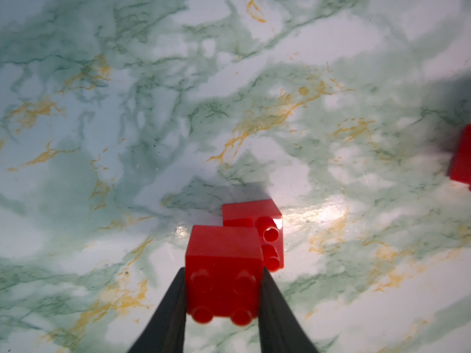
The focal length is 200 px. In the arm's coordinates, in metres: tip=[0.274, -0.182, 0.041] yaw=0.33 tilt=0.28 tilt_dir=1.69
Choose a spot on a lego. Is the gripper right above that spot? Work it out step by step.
Lego: at (224, 253)
Spot straight below the gripper: (219, 277)
Error right in the image ≈ 0.002 m
Error up in the image ≈ 0.017 m
Image right, in the arm's axes = (cos(yaw), sin(yaw)) = (cos(0.33), sin(0.33)) = (0.946, 0.324)
Image up, in the arm's axes = (-sin(yaw), cos(yaw)) = (-0.324, 0.946)
Move = error right * image right + error up * image up = 0.002 * (0.946, 0.324) + 0.017 * (-0.324, 0.946) = (-0.004, 0.017) m
New position = tip + move = (0.274, -0.182) + (-0.004, 0.017) = (0.270, -0.165) m
Distance to move = sqrt((-0.004)^2 + 0.017^2) = 0.017 m
Lined up (within 0.02 m)? 0.017 < 0.02, so yes
